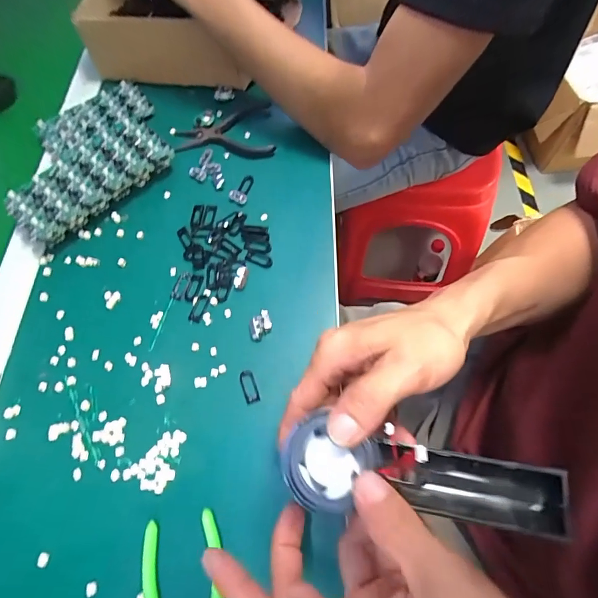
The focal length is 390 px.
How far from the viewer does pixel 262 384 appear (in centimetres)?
32.6

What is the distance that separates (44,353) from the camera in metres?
0.349

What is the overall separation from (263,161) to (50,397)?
12.20 inches

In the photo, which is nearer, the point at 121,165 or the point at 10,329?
the point at 10,329

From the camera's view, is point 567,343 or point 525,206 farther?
point 525,206

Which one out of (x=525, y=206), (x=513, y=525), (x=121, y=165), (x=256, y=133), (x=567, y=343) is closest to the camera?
(x=513, y=525)

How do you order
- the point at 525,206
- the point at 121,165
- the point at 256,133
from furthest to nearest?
1. the point at 525,206
2. the point at 256,133
3. the point at 121,165

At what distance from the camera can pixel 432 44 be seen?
0.343 m

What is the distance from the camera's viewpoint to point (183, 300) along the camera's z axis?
365 millimetres

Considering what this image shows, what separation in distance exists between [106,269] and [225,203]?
136 millimetres

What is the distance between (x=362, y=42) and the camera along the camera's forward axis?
29.30 inches

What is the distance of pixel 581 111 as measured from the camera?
3.453 ft

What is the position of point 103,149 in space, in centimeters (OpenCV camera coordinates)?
(-20.8, -15.9, 41.1)

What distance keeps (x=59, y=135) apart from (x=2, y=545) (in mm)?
416

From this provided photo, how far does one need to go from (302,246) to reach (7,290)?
29.3cm

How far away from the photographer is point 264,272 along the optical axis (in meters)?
0.371

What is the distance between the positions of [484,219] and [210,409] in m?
0.693

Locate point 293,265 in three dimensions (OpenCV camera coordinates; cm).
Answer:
(-0.5, -3.2, 37.3)

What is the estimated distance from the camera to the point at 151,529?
0.282m

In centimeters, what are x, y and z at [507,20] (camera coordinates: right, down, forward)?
(18.7, -24.8, 34.5)

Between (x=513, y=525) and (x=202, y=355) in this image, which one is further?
(x=202, y=355)

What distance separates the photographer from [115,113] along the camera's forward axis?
1.532 ft

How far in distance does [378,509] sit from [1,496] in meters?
0.296
